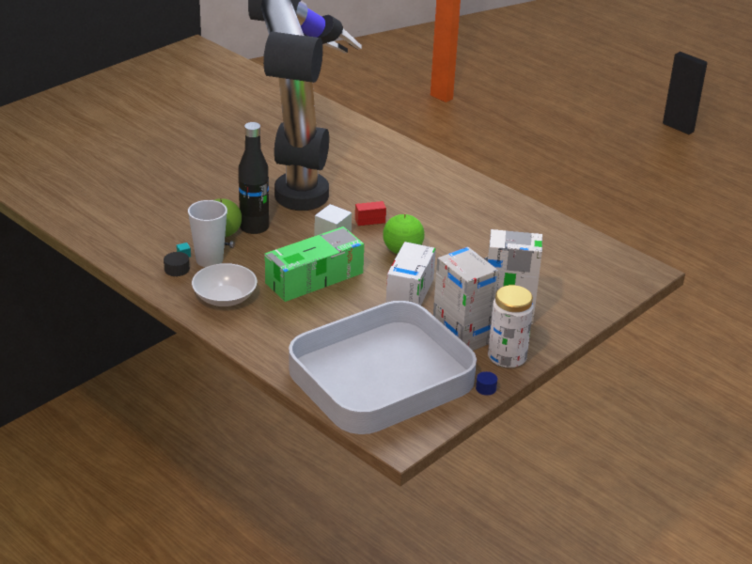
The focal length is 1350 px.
At what distance from the camera does the jar at 510,326 appear? No need to be exact.
Answer:
~234 cm.
Tell me the distance between the cap at 176,264 and the bowl at 224,284. No need to be exact.
Answer:
~10 cm.
Camera-to-bottle at 253,183 range? No need to be exact.
Answer:
~266 cm.
